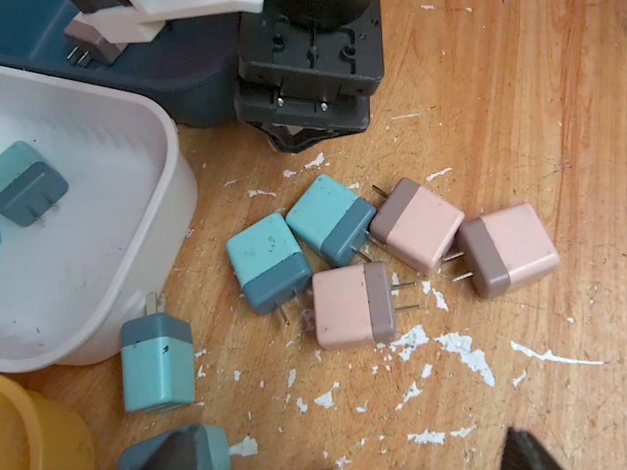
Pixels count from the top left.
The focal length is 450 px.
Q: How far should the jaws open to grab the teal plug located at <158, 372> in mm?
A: Probably around 39 mm.
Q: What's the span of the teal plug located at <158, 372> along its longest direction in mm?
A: Around 63 mm, longest side.
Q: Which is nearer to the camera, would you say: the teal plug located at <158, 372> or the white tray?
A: I'd say the teal plug.
